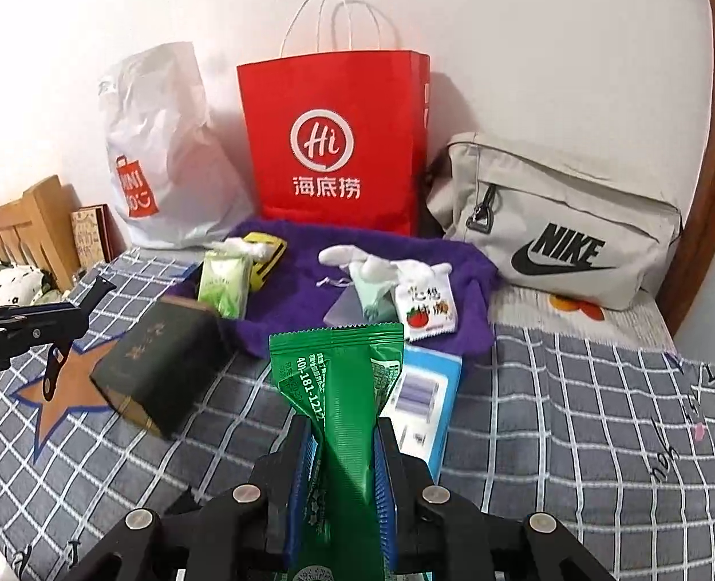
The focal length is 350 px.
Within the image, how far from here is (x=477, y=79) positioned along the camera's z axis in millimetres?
421

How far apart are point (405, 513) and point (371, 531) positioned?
0.03 metres

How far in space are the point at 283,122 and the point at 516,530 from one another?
470 mm

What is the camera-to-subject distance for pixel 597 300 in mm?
392

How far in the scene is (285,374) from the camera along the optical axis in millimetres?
123

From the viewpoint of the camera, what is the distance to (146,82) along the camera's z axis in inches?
13.46

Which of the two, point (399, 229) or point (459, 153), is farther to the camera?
point (399, 229)

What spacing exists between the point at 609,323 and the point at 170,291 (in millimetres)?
543

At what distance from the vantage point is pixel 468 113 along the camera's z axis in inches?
17.88

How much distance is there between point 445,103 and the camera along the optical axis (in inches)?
17.93

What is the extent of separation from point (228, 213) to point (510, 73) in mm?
464

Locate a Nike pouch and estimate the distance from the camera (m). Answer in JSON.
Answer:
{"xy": [564, 234], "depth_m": 0.367}

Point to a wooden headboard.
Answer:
(43, 217)

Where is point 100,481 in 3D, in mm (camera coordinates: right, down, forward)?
(-224, 158, 211)

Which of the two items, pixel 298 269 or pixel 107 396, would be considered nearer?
pixel 107 396

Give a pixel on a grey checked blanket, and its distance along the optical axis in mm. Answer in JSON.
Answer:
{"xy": [564, 406], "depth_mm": 277}

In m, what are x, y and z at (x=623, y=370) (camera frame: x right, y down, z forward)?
(0.300, 0.077, 0.307)

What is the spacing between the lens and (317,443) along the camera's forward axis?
10.4 centimetres

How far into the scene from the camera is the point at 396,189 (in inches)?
17.07

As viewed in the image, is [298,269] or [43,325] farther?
[298,269]
